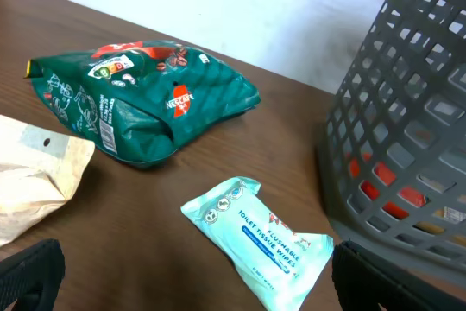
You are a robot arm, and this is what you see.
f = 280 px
(1) For the gripper to line up with the green snack bag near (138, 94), what vertical move in the end effector's frame is needed in inches? Format: JSON Positive means down.
Solution: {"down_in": -0.2}
(2) Describe the move, relative to the hand, that would put the fingertips at the light blue wipes packet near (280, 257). (Unit: inches) Format: JSON Use signs: + is left and down and forward.
Solution: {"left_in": -2.6, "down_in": 3.8, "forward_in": 3.6}
(3) Along the line the hand is pointing, how far ahead of the fingertips does the green snack bag lie in inches? Format: JSON
Solution: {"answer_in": 8.0}
(4) Tell me which way, left or right, the TCP should go for the green snack bag. Format: JSON
Solution: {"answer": "left"}
